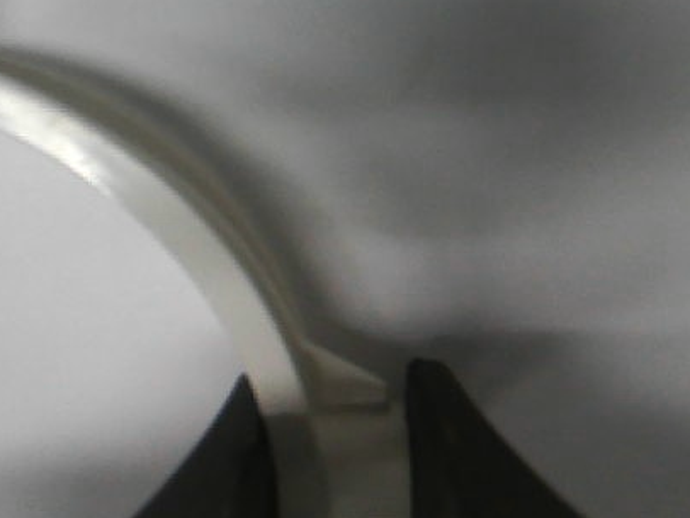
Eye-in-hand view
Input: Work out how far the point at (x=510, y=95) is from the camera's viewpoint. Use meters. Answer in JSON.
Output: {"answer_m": 0.118}
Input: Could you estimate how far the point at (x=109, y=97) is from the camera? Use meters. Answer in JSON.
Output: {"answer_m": 0.116}
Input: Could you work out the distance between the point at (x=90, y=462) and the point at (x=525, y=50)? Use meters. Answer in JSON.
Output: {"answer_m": 0.088}
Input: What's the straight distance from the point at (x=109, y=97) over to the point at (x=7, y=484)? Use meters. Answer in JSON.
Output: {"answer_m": 0.061}
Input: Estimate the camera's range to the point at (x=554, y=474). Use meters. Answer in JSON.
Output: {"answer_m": 0.128}
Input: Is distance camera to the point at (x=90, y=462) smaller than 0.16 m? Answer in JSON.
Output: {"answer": true}
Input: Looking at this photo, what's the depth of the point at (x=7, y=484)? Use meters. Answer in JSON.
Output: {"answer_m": 0.130}
